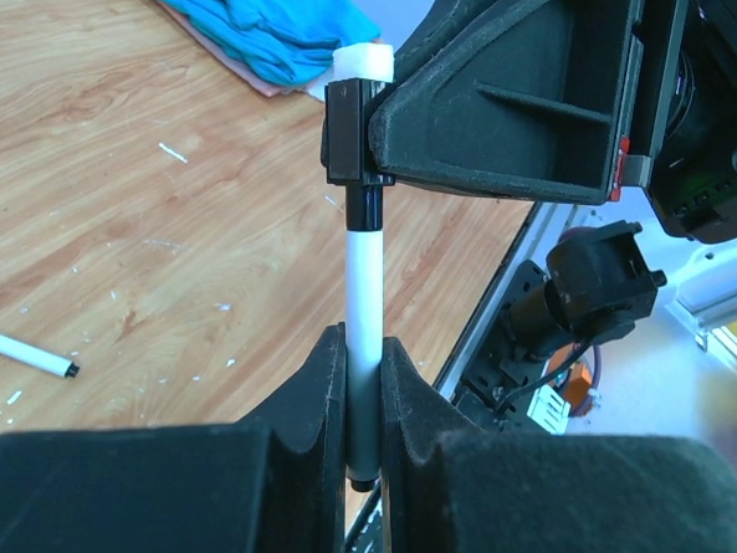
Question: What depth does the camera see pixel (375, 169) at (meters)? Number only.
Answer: 0.110

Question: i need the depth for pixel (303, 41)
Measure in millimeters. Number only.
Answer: 499

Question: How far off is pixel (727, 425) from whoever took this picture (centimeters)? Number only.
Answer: 61.4

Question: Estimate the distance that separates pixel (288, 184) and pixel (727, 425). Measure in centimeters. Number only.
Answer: 62.4

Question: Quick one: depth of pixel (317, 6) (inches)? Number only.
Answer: 22.0

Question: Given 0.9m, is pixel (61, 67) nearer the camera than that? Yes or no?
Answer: Yes.

